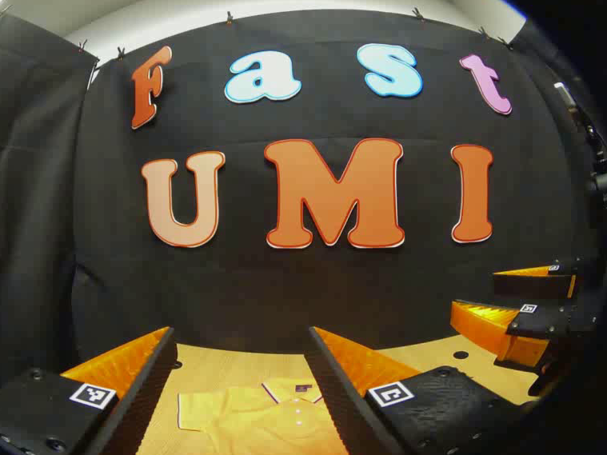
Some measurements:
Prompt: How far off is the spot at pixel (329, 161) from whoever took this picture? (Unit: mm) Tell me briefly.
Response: I'd estimate 682 mm.

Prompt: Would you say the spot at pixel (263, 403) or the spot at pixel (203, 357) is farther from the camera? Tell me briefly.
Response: The more distant is the spot at pixel (203, 357).

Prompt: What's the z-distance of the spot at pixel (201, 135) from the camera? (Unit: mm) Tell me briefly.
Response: Approximately 707 mm.

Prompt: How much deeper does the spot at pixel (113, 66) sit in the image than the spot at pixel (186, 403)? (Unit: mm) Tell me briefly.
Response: Depth difference is 247 mm.

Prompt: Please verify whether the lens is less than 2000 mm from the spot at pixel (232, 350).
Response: yes

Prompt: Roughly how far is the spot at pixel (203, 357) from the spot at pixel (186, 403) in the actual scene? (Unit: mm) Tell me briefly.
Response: It comes to 249 mm.

